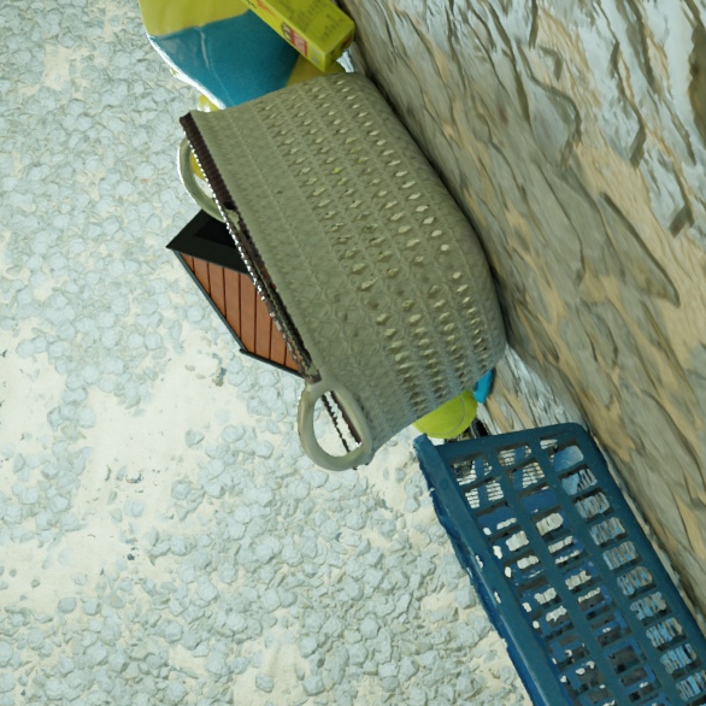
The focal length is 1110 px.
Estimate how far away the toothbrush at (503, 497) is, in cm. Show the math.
Opposite edges: (510, 432), (510, 566)
Real size across the line of sight ~ 12.8 cm
Size in pixels = 566 - 432 = 134 px
Depth = focal length * real size / size in pixels = 1110 * 12.8 / 134 = 106.0 cm
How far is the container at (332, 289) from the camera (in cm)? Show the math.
Opposite edges: (277, 90), (418, 420)
Real size across the line of sight ~ 22.8 cm
Size in pixels = sqrt((418 - 277)**2 + (420 - 90)**2) = 359 px
Depth = focal length * real size / size in pixels = 1110 * 22.8 / 359 = 70.5 cm
